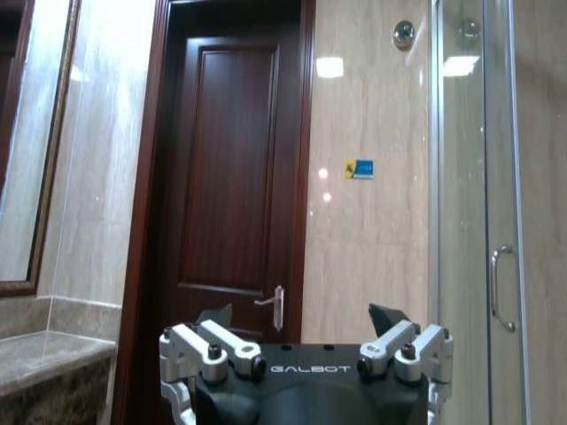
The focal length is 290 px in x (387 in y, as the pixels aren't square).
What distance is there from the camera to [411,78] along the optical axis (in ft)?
4.223

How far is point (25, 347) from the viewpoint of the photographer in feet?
3.625

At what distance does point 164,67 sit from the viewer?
4.791ft

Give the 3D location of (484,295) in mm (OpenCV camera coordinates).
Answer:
(548, 165, 799)

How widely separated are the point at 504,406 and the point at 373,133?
2.829 ft

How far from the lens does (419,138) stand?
4.086 feet

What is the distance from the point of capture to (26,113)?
1.514m

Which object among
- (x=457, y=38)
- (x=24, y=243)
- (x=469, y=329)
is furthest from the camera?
(x=24, y=243)

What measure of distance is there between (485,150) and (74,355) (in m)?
1.512

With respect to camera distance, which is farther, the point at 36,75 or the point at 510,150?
the point at 36,75

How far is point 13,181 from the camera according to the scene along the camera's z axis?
1454mm

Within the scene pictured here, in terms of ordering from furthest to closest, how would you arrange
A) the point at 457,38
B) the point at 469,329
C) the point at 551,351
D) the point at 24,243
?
the point at 24,243
the point at 457,38
the point at 551,351
the point at 469,329

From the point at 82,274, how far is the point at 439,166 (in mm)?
1649

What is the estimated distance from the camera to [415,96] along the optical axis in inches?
50.16

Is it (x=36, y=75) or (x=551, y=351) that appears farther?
(x=36, y=75)

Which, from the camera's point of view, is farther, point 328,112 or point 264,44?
point 264,44

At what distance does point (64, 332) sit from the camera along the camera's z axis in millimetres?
1318

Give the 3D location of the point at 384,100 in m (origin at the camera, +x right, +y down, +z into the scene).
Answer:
(0.437, -0.388, 1.289)

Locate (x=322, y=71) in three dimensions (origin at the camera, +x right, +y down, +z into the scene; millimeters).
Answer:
(167, -508, 1349)

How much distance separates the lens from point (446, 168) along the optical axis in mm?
1156

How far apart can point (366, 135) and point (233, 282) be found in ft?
2.594

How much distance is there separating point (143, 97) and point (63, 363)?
0.945 m

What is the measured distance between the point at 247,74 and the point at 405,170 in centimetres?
86.3
